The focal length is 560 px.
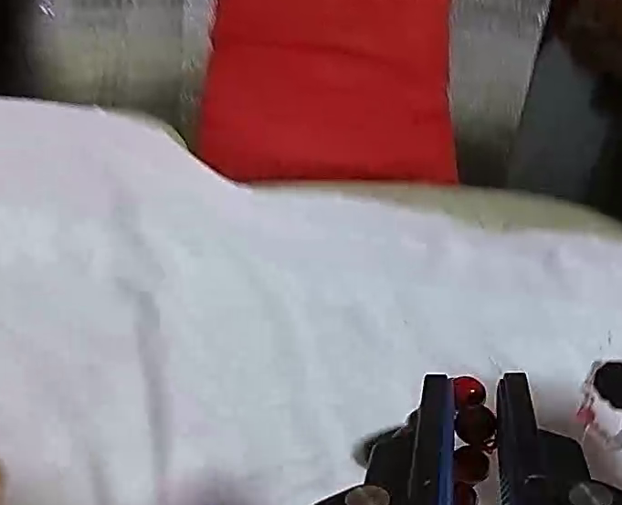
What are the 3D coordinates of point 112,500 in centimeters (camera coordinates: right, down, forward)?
(-11.2, 12.7, 26.4)

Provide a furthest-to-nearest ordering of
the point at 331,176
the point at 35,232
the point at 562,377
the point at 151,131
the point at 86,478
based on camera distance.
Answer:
the point at 331,176 → the point at 151,131 → the point at 35,232 → the point at 562,377 → the point at 86,478

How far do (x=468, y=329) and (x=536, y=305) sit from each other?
8.3cm

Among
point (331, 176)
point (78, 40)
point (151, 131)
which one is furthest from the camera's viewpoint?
point (78, 40)

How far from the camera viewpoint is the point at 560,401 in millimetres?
346

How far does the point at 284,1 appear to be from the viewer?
84.9cm

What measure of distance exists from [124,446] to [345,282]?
239 millimetres

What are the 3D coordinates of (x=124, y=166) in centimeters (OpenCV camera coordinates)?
(-20.0, -8.7, 56.7)

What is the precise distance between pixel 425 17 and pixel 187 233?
599 millimetres

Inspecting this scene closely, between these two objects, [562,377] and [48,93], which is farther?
[48,93]

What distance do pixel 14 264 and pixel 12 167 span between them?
0.120 meters

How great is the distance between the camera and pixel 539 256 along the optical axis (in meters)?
0.544

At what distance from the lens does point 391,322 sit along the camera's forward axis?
423 millimetres

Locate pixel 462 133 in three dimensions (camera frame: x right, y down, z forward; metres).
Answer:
(0.290, -0.233, 1.049)

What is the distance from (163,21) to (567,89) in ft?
2.627

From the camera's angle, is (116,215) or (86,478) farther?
(116,215)

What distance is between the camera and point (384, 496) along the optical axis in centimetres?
8.2

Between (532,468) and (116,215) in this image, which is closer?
(532,468)

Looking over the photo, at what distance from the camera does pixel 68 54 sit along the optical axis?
0.930 m

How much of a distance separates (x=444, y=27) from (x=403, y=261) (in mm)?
577

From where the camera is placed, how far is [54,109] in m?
0.630

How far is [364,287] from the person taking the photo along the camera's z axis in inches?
18.39

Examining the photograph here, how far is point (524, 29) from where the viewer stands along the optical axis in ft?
3.060
